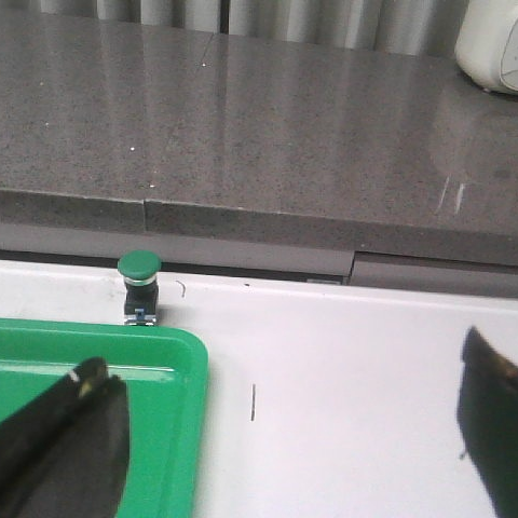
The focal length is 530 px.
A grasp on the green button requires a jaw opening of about 37 mm.
